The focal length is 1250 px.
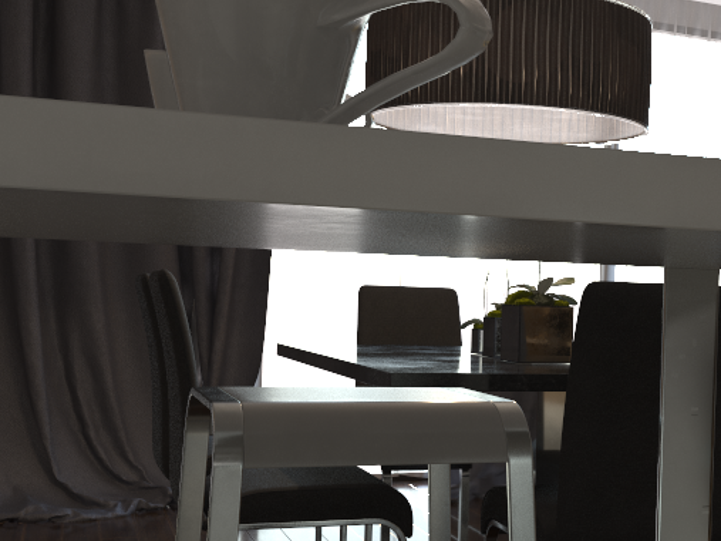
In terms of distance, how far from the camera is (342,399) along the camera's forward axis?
1.44 m

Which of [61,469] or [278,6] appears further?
[61,469]

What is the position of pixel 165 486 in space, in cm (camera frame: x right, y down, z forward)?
(-83, 95, 575)

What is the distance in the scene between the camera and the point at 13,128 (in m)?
0.61

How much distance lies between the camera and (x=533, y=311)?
3.20 metres

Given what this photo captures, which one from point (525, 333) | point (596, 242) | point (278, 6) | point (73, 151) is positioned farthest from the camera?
point (525, 333)

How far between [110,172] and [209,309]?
210 inches

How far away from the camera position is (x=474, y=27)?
715 mm

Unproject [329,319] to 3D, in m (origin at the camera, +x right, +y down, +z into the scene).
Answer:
(-0.14, 0.24, 6.24)

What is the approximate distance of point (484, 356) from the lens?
3.56 meters

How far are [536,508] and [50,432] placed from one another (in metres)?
3.32

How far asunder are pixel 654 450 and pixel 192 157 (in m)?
2.05

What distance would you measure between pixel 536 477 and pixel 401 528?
40 centimetres

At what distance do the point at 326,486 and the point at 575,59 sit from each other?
1240 millimetres

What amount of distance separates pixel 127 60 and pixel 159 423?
8.65 feet

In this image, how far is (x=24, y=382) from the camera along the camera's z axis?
5.57 m

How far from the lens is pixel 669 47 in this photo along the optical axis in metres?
6.77

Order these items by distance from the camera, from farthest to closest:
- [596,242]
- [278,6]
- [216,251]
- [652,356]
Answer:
[216,251] > [652,356] > [596,242] > [278,6]

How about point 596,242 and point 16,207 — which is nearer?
point 16,207

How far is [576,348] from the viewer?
2.47 metres

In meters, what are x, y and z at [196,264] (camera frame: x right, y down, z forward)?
(-0.71, -0.02, 5.87)

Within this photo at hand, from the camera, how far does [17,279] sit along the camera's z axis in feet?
18.1

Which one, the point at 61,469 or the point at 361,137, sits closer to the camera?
the point at 361,137
